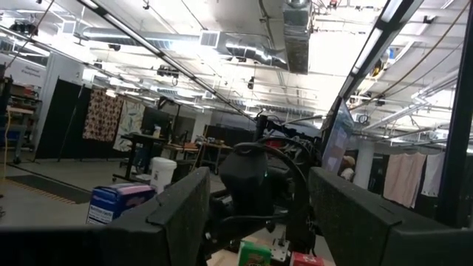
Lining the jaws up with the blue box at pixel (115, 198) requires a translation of 0.175 meters to the left and 0.133 meters down.
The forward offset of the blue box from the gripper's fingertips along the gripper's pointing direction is 0.173 meters.
